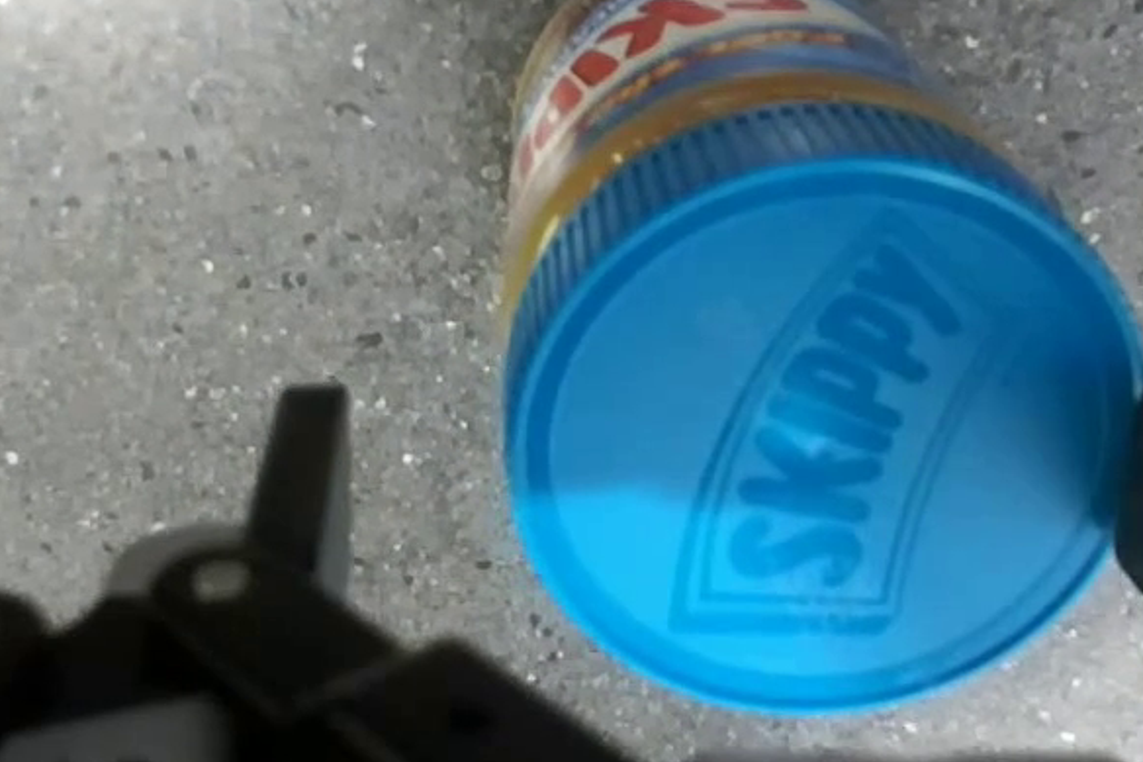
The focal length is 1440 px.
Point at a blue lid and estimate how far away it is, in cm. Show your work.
Location: (826, 341)
Opposite edges: (511, 340), (1120, 477)
Size in the image = √((1120 − 511)² + (477 − 340)²) = 624 px
Real size ≈ 6.9 cm
Distance from the camera = focal length × real size / size in the image = 1440 × 6.9 / 624 = 15.9 cm
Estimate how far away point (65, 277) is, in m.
0.297
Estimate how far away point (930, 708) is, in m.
0.331
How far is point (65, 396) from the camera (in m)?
0.308
